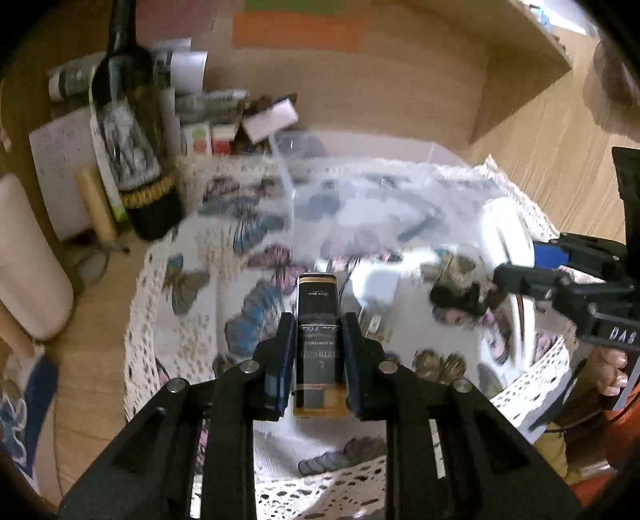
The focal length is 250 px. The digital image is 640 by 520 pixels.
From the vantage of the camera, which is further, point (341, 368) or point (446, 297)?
point (446, 297)

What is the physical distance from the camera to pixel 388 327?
0.179 m

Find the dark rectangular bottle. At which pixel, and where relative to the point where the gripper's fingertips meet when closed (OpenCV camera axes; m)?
(319,344), offset (0.000, 0.006, -0.020)

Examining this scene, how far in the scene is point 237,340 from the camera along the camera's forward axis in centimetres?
15.7

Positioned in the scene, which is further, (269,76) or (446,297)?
(269,76)

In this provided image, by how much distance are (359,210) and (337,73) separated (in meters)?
0.250

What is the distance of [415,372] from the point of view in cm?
15.2

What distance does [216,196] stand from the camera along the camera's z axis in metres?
0.276

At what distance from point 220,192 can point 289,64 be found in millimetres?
233

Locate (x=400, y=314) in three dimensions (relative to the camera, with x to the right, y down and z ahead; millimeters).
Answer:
(65, 45, 189)

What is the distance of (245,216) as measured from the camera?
252 millimetres

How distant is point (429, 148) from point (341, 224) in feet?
0.710

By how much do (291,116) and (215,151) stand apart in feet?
0.372

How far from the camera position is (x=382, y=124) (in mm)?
406

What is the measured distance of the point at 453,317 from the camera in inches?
7.41

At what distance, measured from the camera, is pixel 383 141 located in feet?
1.040

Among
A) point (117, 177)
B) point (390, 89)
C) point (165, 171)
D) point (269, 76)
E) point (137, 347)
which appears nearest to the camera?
point (137, 347)

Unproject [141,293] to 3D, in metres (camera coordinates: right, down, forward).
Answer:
(-0.160, 0.031, 0.176)
